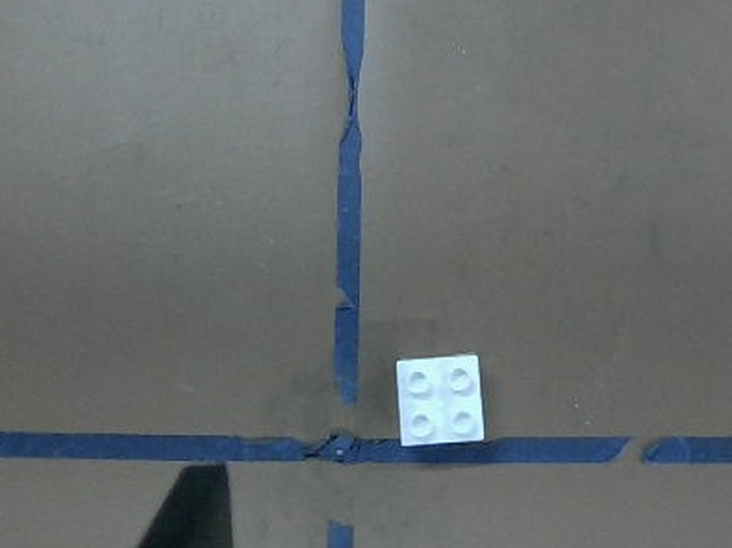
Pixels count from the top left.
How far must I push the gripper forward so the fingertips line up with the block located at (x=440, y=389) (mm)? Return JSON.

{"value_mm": 165}

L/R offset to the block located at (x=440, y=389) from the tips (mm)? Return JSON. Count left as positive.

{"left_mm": 6}

